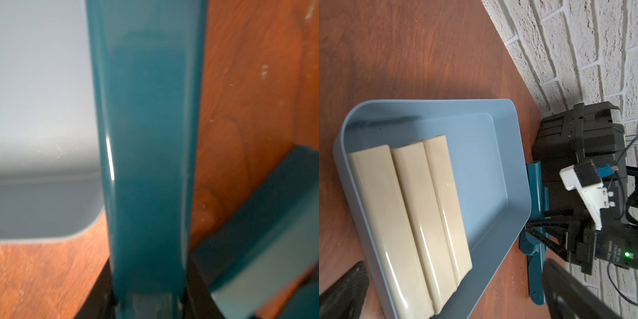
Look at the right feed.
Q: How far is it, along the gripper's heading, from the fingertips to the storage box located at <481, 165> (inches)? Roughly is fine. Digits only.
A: 7
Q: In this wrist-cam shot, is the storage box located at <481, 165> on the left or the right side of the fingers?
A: right
